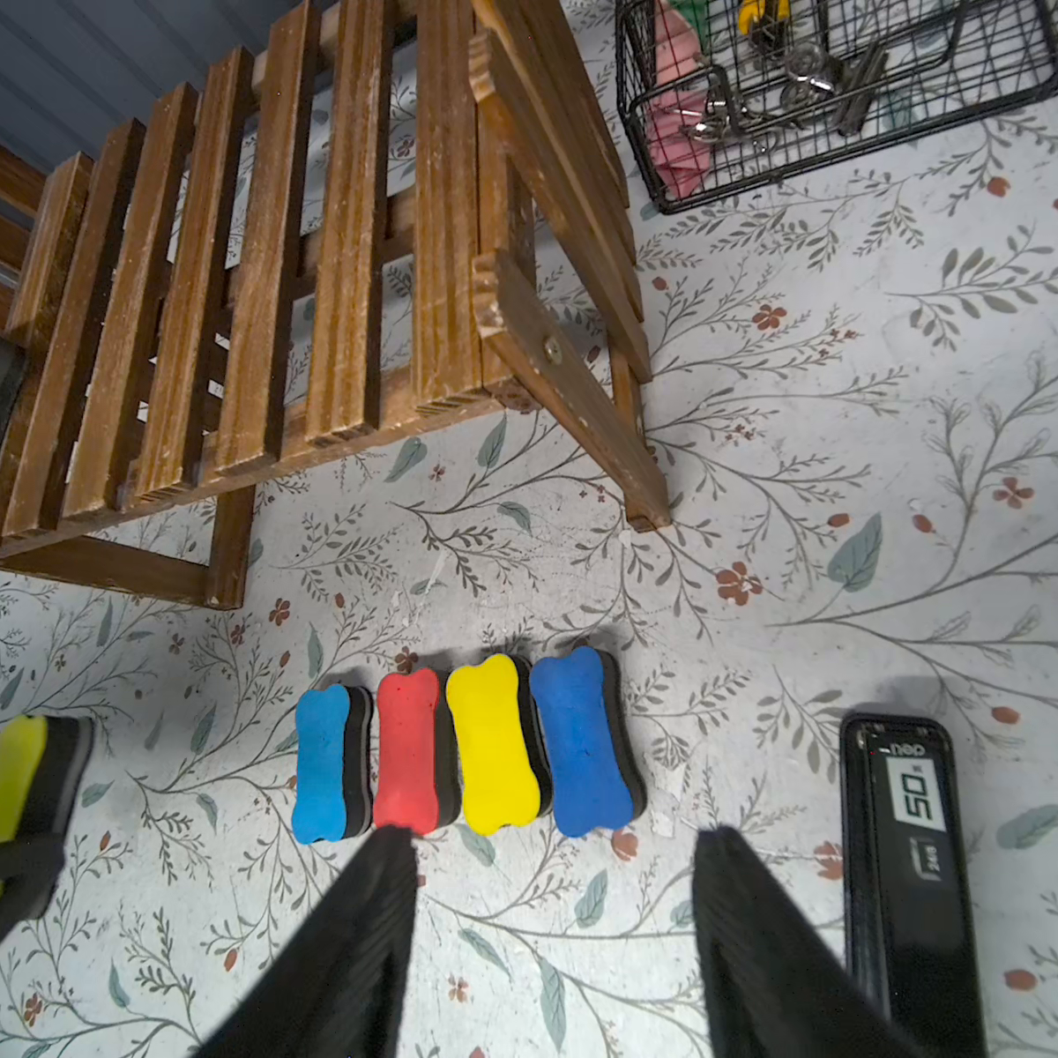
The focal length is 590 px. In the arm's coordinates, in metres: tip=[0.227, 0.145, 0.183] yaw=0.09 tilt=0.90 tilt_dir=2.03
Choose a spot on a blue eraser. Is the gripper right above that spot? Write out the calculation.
Blue eraser: at (577, 681)
Going straight down, the gripper lands at: (738, 795)
Error right in the picture ≈ -0.062 m
Error up in the picture ≈ 0.044 m
Picture right, in the arm's axes = (cos(yaw), sin(yaw)) = (cos(0.09), sin(0.09)) = (0.996, 0.090)
Picture up, in the arm's axes = (-sin(yaw), cos(yaw)) = (-0.090, 0.996)
Move = error right × picture right + error up × picture up = -0.062 × (0.996, 0.090) + 0.044 × (-0.090, 0.996) = (-0.066, 0.038) m
Goal = tip + move = (0.227, 0.145) + (-0.066, 0.038) = (0.161, 0.183) m
Length of the move = √((-0.066)² + 0.038²) = 0.076 m
Lined up (within 0.02 m)? 0.076 ≥ 0.02, so no
